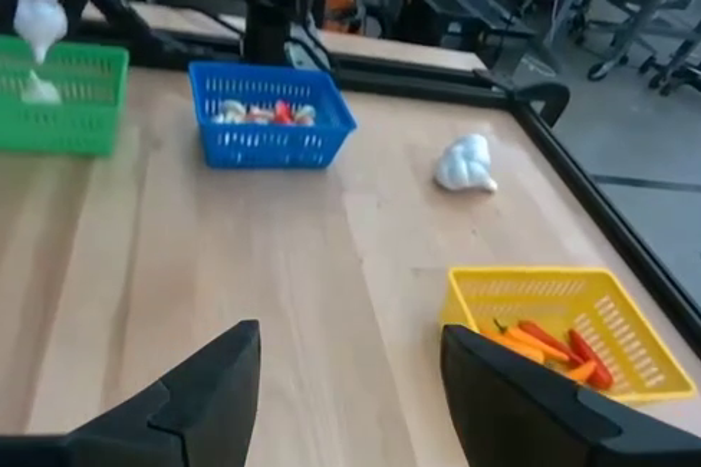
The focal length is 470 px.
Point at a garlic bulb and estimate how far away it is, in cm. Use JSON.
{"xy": [461, 173], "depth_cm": 48.4}
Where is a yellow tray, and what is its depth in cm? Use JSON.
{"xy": [568, 299], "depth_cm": 39.0}
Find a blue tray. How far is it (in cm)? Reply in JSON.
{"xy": [242, 145], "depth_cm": 43.8}
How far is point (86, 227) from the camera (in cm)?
37.4
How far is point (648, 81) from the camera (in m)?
3.384
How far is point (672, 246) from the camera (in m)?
2.014
